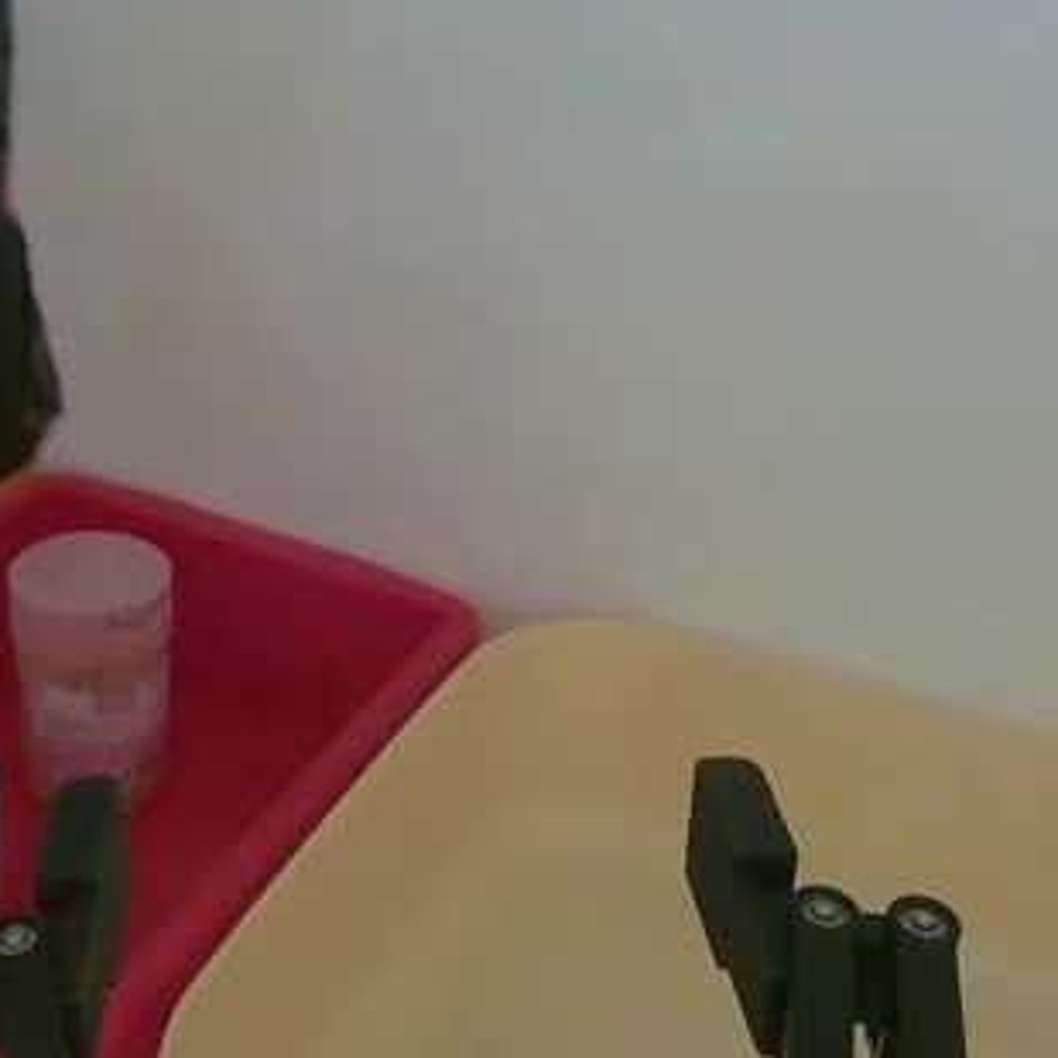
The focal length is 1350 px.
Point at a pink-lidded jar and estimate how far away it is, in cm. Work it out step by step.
Location: (87, 594)
Edge pixels: (18, 669), (169, 669)
Size in the image = 169 - 18 = 151 px
Physical size ≈ 4.6 cm
Depth = focal length * physical size / size in the image = 1350 * 4.6 / 151 = 41.1 cm
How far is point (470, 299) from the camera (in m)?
0.418
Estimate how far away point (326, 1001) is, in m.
0.347
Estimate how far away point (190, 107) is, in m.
0.438
